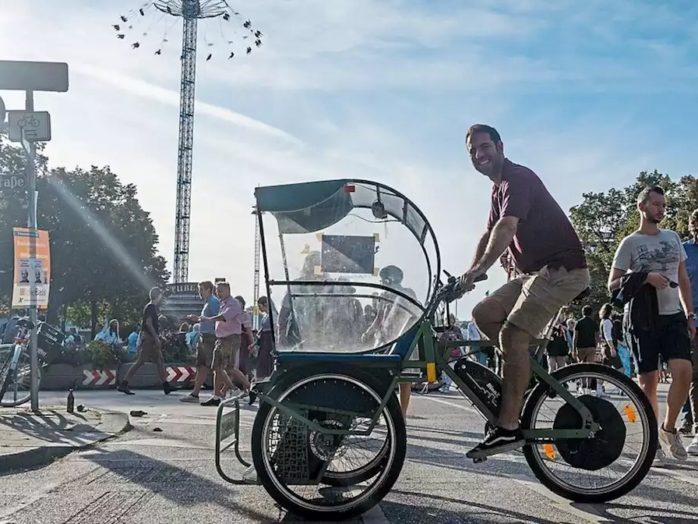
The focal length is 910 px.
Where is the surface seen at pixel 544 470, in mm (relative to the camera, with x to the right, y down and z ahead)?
(1052, 1119, 4872)

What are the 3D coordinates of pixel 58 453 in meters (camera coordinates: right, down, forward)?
(-2.27, 1.49, 7.17)

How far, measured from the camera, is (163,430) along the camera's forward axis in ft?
30.0

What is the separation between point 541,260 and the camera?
4958mm

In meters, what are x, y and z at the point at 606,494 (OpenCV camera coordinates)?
(1.35, 1.22, 4.76)

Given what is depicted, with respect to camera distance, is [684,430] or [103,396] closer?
[684,430]

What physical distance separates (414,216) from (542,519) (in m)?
1.87

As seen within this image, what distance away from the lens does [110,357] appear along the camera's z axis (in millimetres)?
18424

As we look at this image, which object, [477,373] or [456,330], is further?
[456,330]

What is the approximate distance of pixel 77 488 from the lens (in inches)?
217

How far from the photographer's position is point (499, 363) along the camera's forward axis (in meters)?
4.99

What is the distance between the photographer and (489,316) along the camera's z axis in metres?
5.12

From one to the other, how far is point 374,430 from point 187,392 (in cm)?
1285

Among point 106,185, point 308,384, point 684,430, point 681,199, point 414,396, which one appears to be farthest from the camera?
point 106,185

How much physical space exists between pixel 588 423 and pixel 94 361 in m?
14.9

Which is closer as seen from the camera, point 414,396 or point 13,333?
point 414,396

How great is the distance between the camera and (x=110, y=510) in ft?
15.6

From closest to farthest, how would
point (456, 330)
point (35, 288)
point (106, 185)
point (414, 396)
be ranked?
point (456, 330), point (35, 288), point (414, 396), point (106, 185)

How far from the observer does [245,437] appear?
731cm

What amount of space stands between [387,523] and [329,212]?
70.8 inches

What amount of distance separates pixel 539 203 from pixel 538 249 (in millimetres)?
251

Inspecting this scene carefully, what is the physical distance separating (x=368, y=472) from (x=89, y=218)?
5776 cm

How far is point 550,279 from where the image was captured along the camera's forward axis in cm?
489
